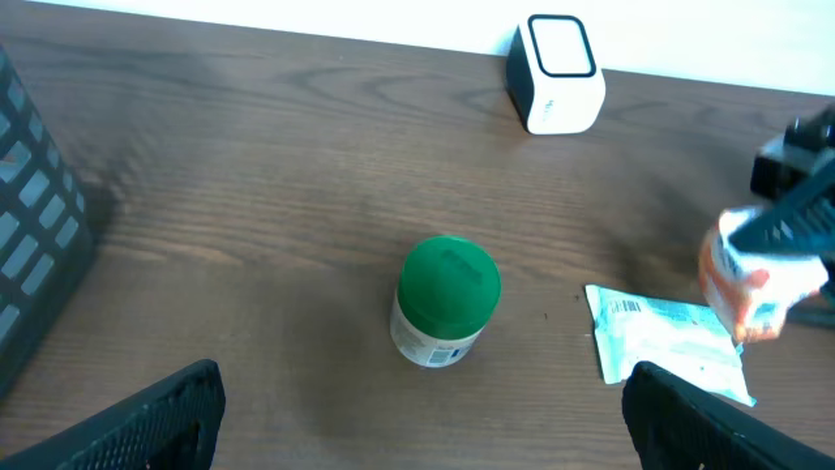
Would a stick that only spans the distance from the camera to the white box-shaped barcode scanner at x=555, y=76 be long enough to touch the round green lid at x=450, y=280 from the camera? Yes.
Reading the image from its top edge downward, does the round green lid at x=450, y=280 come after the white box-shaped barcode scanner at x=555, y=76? Yes.
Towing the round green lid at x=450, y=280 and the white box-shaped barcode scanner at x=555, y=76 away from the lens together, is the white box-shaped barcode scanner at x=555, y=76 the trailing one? No.
